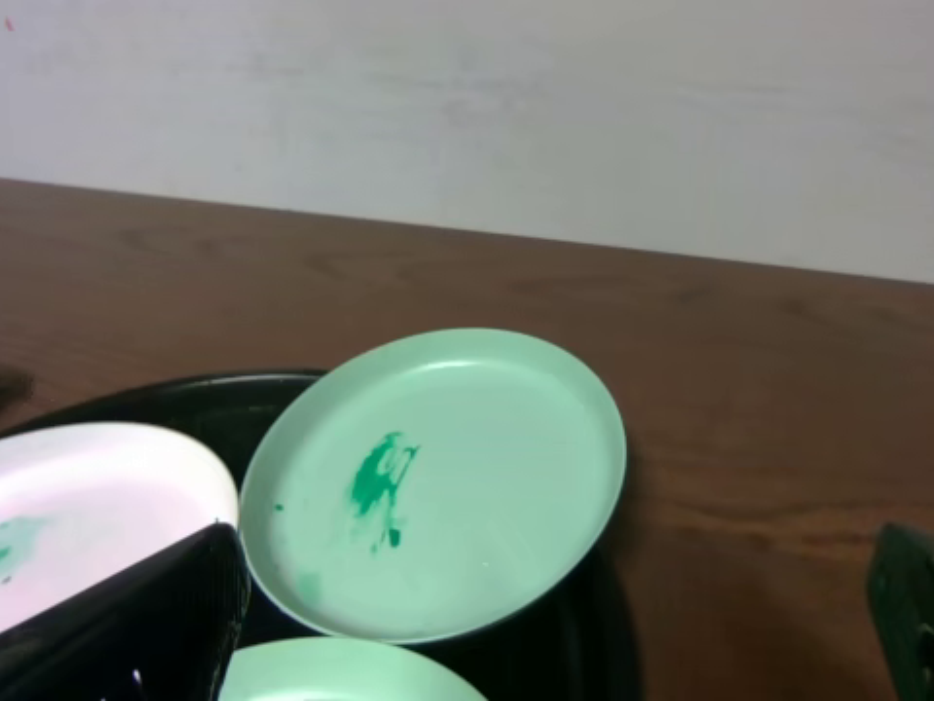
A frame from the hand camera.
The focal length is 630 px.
1. Q: how far are the fingertips from the white plate at column 61, row 503?
32.9 cm.
